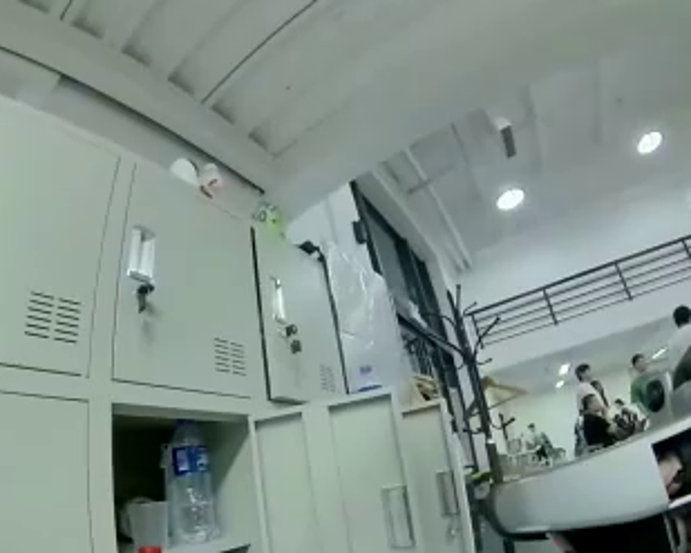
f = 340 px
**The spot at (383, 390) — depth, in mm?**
Somewhere near 491 millimeters.

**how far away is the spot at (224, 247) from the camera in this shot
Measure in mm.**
Looks like 674 millimeters.

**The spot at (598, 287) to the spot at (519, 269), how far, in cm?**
They're about 126.9 centimeters apart.

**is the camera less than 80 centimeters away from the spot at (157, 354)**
Yep.

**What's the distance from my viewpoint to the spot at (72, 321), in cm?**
Estimated at 34.8 centimeters.

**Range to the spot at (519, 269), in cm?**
That's 548.5 centimeters.

